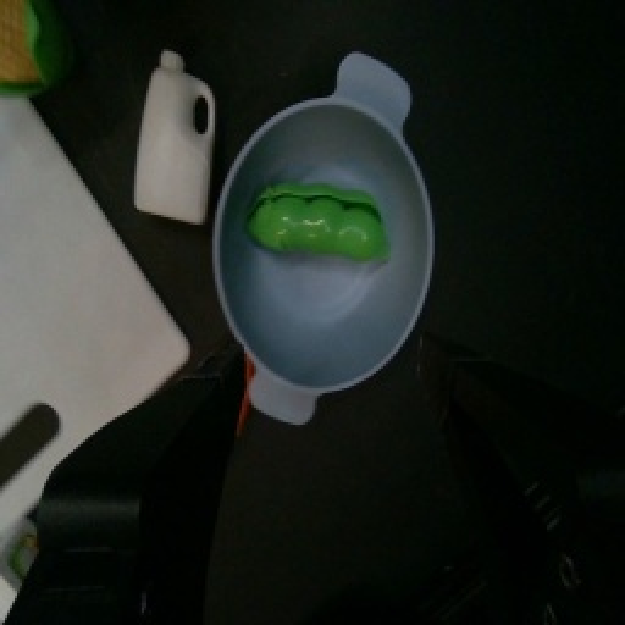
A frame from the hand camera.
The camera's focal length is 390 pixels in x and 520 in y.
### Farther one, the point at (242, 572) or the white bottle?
point at (242, 572)

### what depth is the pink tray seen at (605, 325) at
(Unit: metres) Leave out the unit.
Can't see any pink tray

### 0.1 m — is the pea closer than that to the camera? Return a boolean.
False

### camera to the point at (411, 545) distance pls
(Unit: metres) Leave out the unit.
0.322

